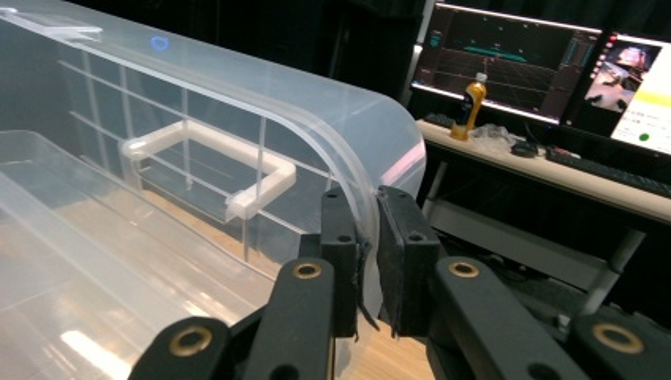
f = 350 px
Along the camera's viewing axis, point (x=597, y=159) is 1.34m out.
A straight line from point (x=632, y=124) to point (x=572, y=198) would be 0.58m long.
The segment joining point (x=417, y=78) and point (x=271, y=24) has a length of 0.78m.
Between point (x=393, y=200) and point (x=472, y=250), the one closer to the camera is point (x=393, y=200).
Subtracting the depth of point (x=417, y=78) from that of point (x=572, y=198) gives -0.58m.
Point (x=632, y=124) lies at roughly 1.21m from the camera.
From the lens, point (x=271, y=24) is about 1.70m away.
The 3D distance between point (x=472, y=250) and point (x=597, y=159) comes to 0.79m.
